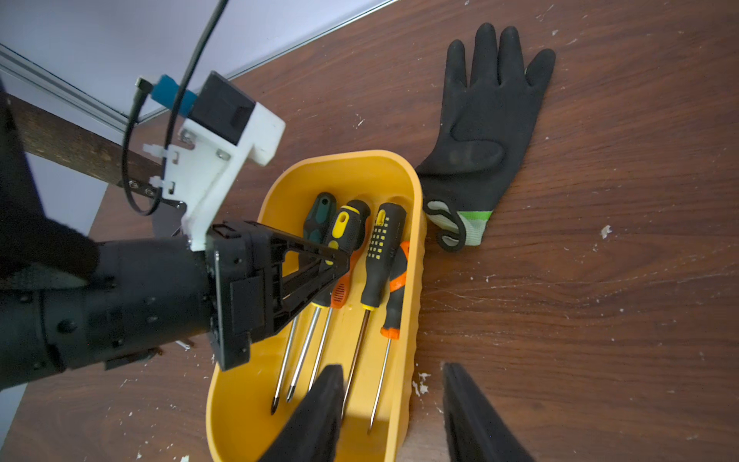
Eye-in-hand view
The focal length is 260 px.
How far away does the black glove near (484,132) sit from the point where this was shot, in inches? No need to be exact. Format: JSON
Answer:
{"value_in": 10}
In the actual world, the screwdrivers near (380,248) are how far from the black glove near (484,132), in inches? No need to be exact. Format: JSON
Answer:
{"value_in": 6}
Tell me the distance between the camera and the screwdrivers near (380,248). [inches] No need to be exact. Format: JSON
Answer:
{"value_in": 9}
Looking at this photo, is the surface at (385,278) or the surface at (430,131) farther from where the picture was taken? Format: JSON
Answer:
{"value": "surface at (430,131)"}
How far back from the lens is the storage box near (352,168), in inches? No need to be exact. Format: JSON
Answer:
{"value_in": 10}
Taking depth into account, what's the distance between the storage box near (352,168) and the surface at (79,439), in inches? No need to be exact. Format: JSON
Answer:
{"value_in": 21}
